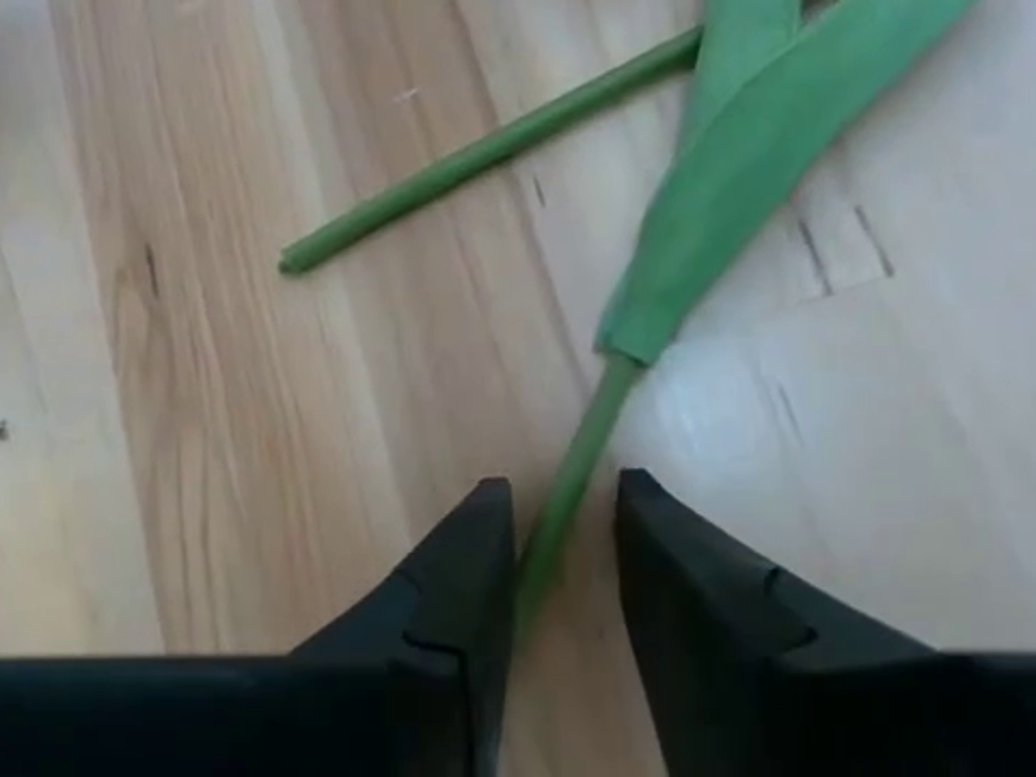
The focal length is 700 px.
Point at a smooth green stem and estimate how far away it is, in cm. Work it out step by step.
Position in the image: (672, 57)
Edge pixels: (279, 265), (700, 42)
Span in pixels = √((700 - 279)² + (265 - 42)²) = 476 px
Actual span ≈ 7.2 cm
Distance from the camera = focal length × actual span / span in pixels = 700 × 7.2 / 476 = 10.6 cm
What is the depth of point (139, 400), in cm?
11.1
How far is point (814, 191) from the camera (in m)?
0.10
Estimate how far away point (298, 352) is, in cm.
10.9
